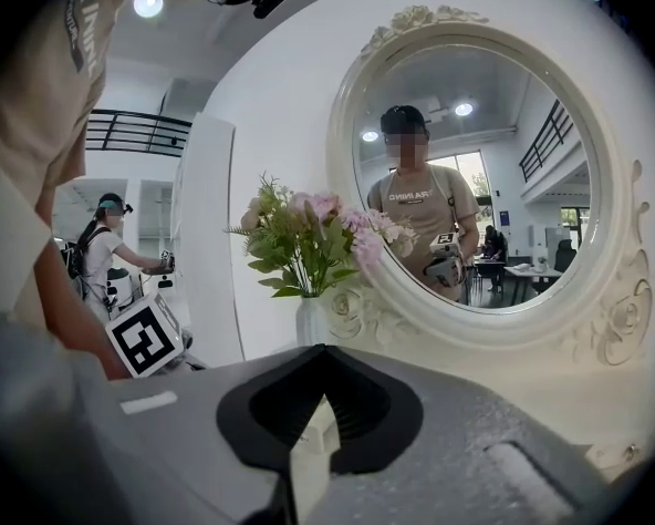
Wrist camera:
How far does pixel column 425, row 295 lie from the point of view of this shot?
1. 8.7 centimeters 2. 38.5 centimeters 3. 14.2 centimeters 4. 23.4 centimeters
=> 4
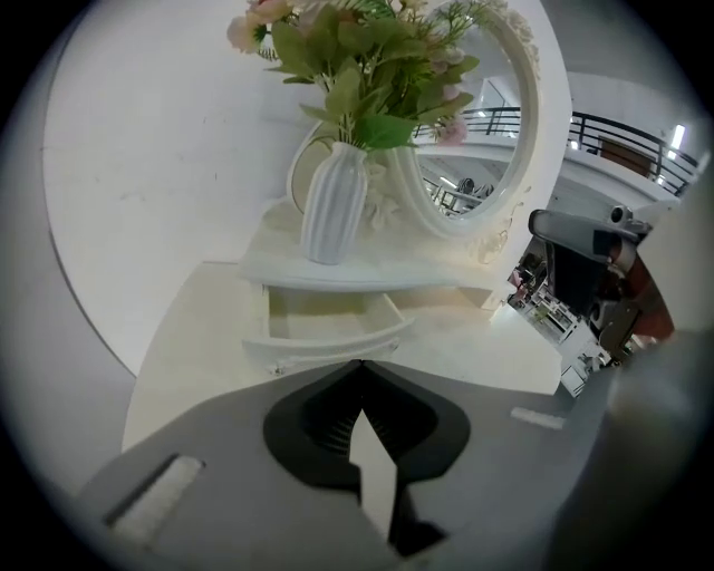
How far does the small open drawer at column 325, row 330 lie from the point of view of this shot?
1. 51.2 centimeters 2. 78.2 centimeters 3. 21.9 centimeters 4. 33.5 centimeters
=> 3
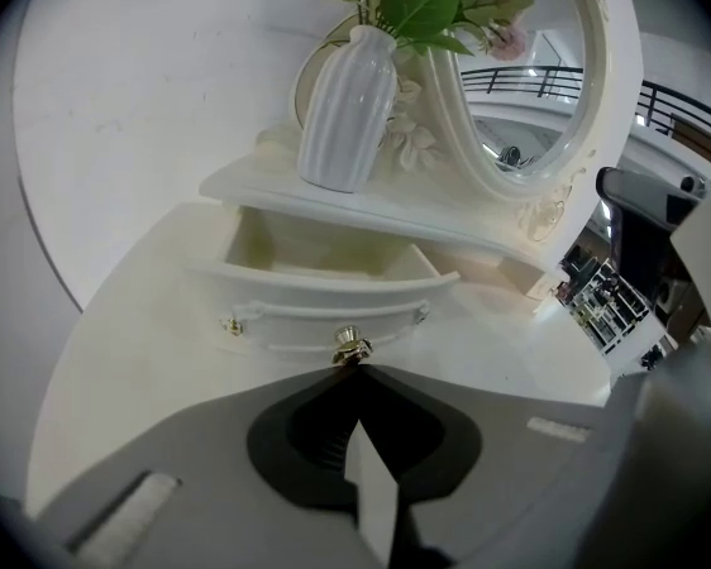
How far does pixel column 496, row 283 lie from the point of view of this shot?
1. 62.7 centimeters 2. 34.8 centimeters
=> 2
